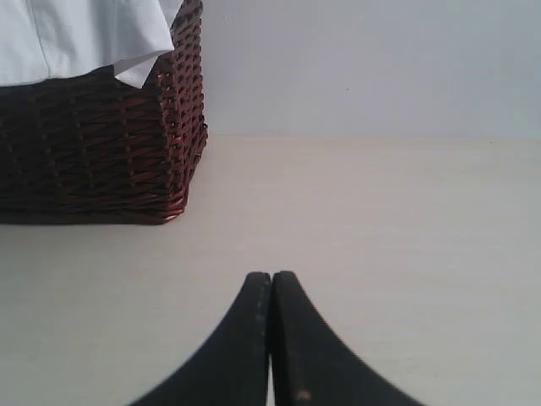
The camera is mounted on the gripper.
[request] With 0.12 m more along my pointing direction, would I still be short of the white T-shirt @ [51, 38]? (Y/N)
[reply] Y.
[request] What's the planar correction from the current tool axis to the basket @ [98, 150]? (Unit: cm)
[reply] Left: 17.1 cm, down: 4.0 cm.
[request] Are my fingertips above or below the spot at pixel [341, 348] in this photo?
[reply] Above.
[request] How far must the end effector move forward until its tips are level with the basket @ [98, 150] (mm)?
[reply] ~311 mm.
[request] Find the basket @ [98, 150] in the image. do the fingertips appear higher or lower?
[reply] Lower.
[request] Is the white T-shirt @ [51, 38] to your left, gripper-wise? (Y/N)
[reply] Y.
